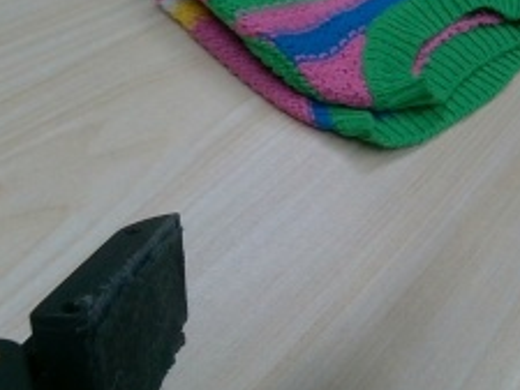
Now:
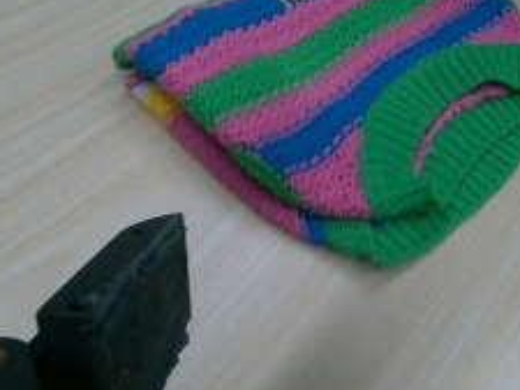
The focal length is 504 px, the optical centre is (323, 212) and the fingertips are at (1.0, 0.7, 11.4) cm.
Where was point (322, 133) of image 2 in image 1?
[330, 35]
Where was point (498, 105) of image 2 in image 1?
[491, 31]
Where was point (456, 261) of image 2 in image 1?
[448, 154]
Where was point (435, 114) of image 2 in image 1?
[433, 32]
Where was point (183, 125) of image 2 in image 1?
[206, 29]
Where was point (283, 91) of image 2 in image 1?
[296, 0]
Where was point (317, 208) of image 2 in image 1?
[323, 93]
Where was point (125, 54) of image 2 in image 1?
out of view
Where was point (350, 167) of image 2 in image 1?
[354, 63]
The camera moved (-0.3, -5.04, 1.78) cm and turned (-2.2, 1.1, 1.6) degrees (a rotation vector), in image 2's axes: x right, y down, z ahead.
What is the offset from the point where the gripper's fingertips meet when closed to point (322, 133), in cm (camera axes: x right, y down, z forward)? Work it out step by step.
Same point in image 1: (330, 35)
Lens distortion: small
Without the rotation = (330, 35) rotated by (2.2, -1.1, -1.6) degrees = (315, 13)
Disparity in y = 13 - 133 = -120 px
Pixels from centre = 13 - 212 = -199 px
Depth = (focal length × move down - pixels from centre × move ahead) / disparity = (504 × (-5.04) - (-199) × 1.78) / (-120) = (-2540.16 - (-354.22)) / (-120) = -2185.94 / (-120) = 18.2 cm
Right of the camera = (x - centre x) × depth / focal length = (322 - 323) × 18.2 / 504 = 0.0 cm
Down from the camera = (y - centre y) × depth / focal length = (133 - 212) × 18.2 / 504 = -2.9 cm
From the fingertips = (right, down, depth) - fingertips = (0.0, -2.9, 18.2) - (1.0, 0.7, 11.4) = (-1.0, -3.6, 6.8) cm
Would closing now pinch that exact spot? no
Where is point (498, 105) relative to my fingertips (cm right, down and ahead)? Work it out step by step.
Same point in image 1: (491, 31)
Lens distortion: small
Without the rotation = (491, 31) rotated by (2.2, -1.1, -1.6) degrees = (477, 5)
Disparity in y = 5 - 105 = -100 px
Pixels from centre = 5 - 212 = -207 px
Depth = (focal length × move down - pixels from centre × move ahead) / disparity = (504 × (-5.04) - (-207) × 1.78) / (-100) = (-2540.16 - (-368.46)) / (-100) = -2171.7 / (-100) = 21.7 cm
Right of the camera = (x - centre x) × depth / focal length = (498 - 323) × 21.7 / 504 = 7.5 cm
Down from the camera = (y - centre y) × depth / focal length = (105 - 212) × 21.7 / 504 = -4.6 cm
From the fingertips = (right, down, depth) - fingertips = (7.5, -4.6, 21.7) - (1.0, 0.7, 11.4) = (6.5, -5.3, 10.3) cm
Would closing now pinch that exact spot? no
